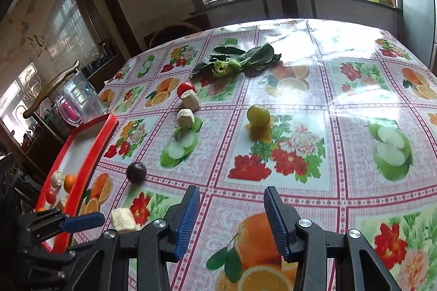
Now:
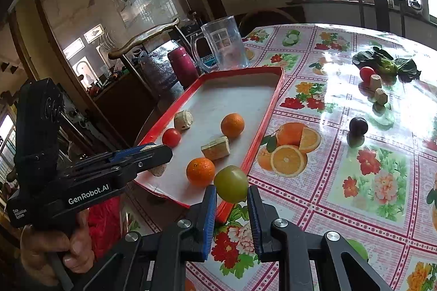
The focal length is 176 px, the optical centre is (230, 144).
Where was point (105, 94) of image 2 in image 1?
[34, 146]
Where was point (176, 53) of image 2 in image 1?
[62, 108]
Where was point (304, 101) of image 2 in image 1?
[119, 147]
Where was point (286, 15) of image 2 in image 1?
[191, 26]
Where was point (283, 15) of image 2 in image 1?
[188, 27]
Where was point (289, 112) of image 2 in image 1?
[105, 163]
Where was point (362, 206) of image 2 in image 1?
hidden
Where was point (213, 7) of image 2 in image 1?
[123, 33]
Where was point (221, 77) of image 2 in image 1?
[83, 129]
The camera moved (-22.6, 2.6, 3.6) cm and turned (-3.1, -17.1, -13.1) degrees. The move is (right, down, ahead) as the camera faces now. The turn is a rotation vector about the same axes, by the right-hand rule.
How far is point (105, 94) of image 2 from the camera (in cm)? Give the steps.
Match in image 1: (34, 146)
Lens distortion: too large to triangulate
Depth by eye ≈ 93.2 cm
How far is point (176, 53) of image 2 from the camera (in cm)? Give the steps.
Match in image 1: (62, 108)
Lens distortion: too large to triangulate
Depth by eye ≈ 49.1 cm
